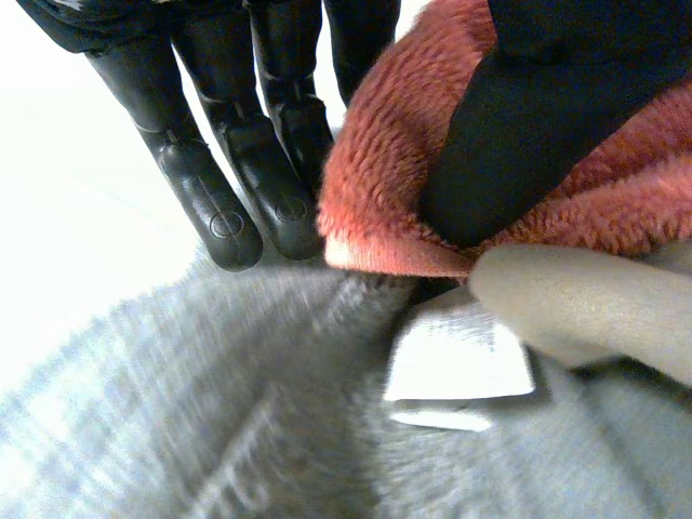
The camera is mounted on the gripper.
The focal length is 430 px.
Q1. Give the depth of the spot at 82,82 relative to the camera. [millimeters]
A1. It's about 519 millimeters away.

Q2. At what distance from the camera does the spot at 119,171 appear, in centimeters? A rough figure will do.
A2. Looks like 54 centimeters.

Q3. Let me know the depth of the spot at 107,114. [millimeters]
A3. That's 527 millimeters.

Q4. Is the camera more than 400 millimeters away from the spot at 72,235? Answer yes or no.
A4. Yes.

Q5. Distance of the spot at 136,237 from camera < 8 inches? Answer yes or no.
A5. No.

